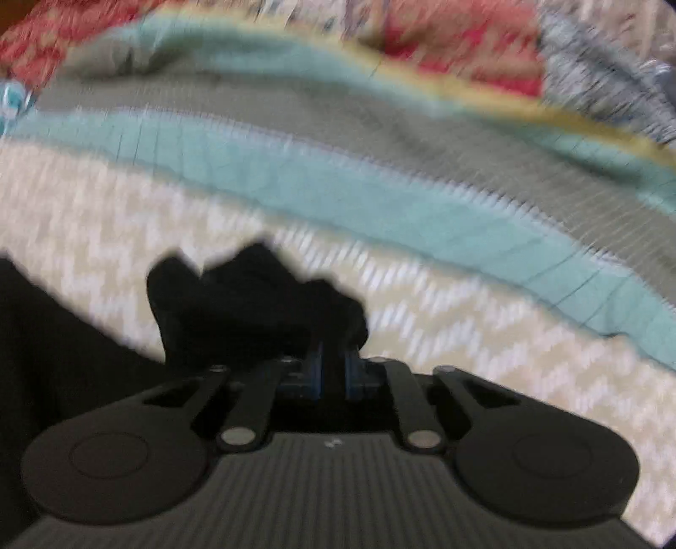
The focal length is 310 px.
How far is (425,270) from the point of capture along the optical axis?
6.18 inches

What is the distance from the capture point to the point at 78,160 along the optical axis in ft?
0.689

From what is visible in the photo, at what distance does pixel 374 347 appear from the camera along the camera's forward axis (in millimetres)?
133

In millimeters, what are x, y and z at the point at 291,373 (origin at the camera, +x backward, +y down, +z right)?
(-92, 30, -13)

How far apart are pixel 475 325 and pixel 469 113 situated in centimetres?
17.6

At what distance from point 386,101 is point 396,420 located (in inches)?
9.45

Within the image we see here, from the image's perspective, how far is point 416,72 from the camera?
0.229 meters

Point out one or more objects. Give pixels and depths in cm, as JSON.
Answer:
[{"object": "bedsheet", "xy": [486, 338], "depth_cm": 13.7}, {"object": "black pants", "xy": [253, 303], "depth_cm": 13.2}]

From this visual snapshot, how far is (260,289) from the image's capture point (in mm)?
137

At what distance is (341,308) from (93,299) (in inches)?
5.56

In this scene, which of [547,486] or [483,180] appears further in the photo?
[483,180]

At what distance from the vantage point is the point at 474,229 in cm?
17.2

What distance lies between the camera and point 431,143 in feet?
0.672

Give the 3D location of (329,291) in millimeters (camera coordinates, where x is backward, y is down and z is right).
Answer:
(-140, 7, -2)

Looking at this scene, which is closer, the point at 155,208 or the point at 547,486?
the point at 547,486

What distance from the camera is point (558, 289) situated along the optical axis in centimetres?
15.2

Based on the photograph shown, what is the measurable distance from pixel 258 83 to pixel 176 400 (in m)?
0.279

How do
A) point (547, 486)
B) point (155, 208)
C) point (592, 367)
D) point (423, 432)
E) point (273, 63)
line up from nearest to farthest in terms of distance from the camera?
point (547, 486), point (423, 432), point (592, 367), point (155, 208), point (273, 63)
